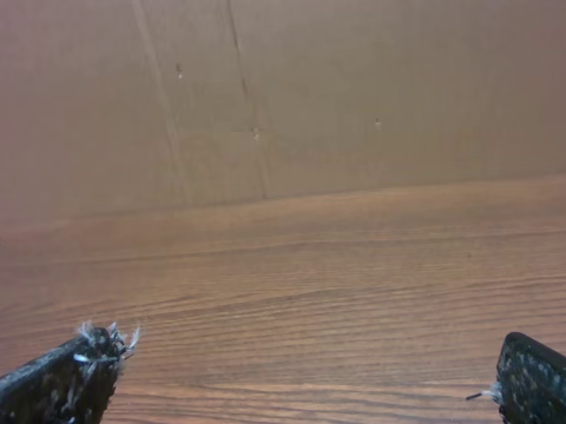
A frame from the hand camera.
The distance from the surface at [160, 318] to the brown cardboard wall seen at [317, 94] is 37.7 cm.
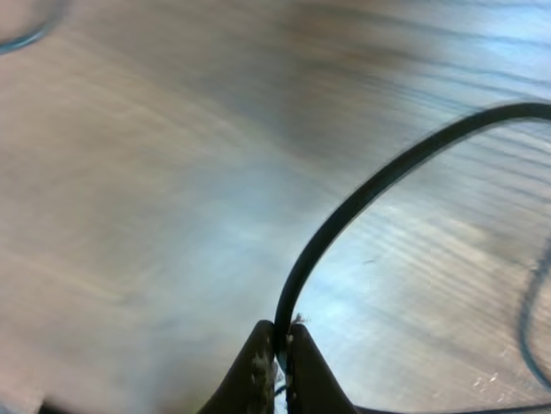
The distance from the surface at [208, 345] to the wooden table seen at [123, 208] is 12.7 cm.
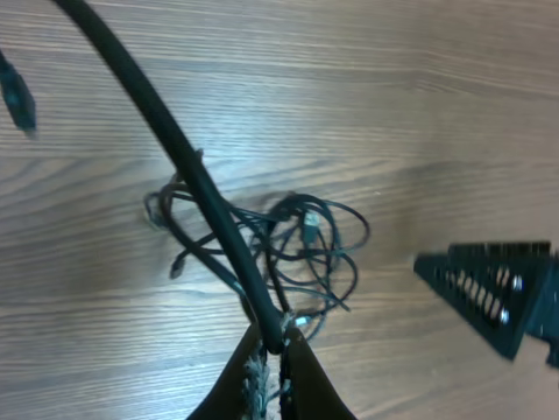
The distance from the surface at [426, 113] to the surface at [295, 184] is 18.2 cm.
